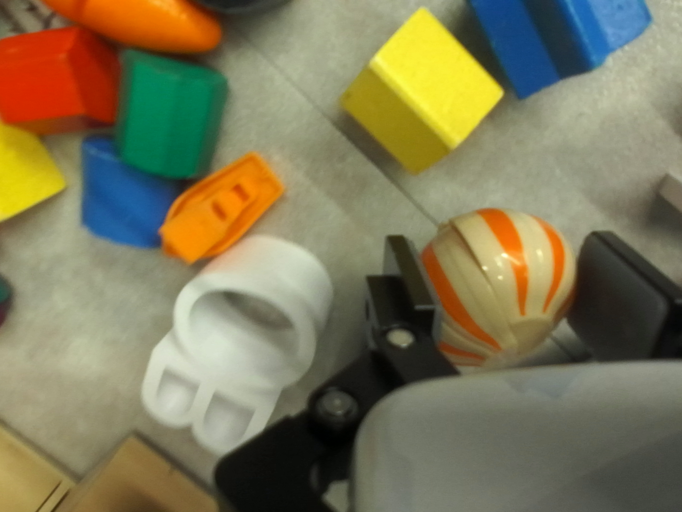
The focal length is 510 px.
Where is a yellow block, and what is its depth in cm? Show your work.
Pixel: (423, 90)
Edges: (377, 140), (465, 49)
Span in pixels = √((465 − 377)² + (140 − 49)²) = 127 px
Real span ≈ 3.9 cm
Depth = focal length × real span / span in pixels = 510 × 3.9 / 127 = 15.7 cm
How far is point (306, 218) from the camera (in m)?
0.227
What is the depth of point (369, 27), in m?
0.187
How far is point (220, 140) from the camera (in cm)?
22.1
